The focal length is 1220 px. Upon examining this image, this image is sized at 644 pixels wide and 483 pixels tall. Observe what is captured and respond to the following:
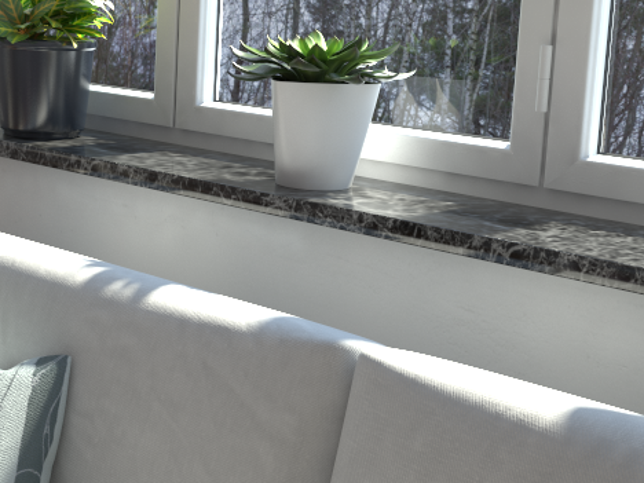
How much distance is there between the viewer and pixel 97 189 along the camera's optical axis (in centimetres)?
207

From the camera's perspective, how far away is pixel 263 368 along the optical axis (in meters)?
1.41

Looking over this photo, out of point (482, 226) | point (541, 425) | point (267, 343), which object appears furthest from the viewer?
point (482, 226)

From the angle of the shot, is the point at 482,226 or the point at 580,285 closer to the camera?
the point at 580,285

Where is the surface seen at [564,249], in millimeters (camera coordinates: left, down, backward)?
(-292, 9, -1503)

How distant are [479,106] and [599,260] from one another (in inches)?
18.7

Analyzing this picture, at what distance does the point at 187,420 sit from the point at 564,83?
2.37 ft

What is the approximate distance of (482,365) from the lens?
5.32ft

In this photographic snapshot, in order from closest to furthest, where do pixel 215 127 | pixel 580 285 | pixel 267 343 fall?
pixel 267 343
pixel 580 285
pixel 215 127

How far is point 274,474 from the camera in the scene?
1.38m

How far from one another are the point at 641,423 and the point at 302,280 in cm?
70

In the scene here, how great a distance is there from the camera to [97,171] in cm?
202

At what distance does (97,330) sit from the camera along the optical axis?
1565 millimetres

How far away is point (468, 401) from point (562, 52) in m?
0.66

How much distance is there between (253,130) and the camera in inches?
83.3

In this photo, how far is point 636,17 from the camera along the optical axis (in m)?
1.70

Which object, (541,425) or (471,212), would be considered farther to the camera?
(471,212)

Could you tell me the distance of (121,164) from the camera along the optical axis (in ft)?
6.48

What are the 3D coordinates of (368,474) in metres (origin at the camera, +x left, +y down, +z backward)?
(-0.05, 0.24, -1.29)

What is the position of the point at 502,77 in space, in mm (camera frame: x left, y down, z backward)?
(-270, -246, -1840)

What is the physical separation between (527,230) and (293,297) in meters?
0.38

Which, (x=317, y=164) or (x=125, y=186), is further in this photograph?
(x=125, y=186)

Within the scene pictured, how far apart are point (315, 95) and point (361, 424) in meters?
0.62
